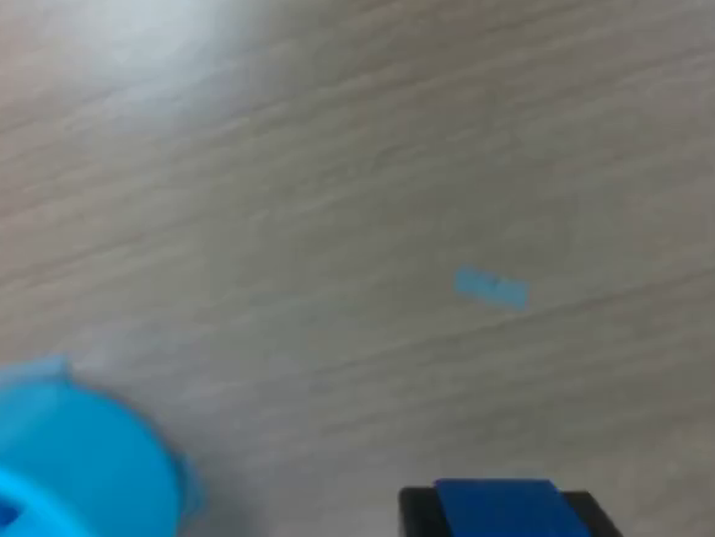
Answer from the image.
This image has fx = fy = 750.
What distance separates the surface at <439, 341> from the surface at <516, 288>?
1.2 inches
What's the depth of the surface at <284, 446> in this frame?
10.2 inches
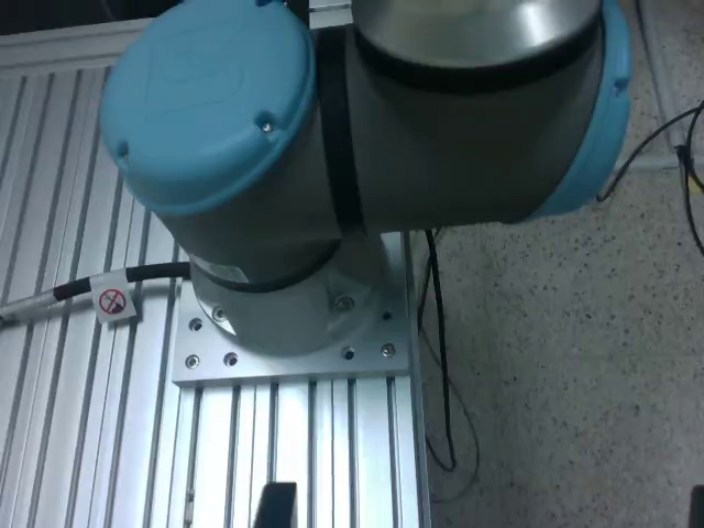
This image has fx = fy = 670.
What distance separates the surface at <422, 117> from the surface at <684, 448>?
47.3 inches
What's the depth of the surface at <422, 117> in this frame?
11.8 inches
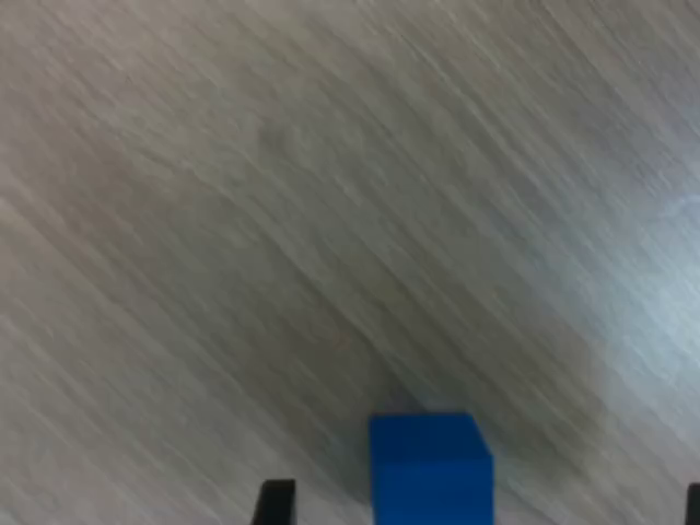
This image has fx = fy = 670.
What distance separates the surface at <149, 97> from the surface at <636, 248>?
4.7 inches
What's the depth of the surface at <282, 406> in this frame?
6.6 inches
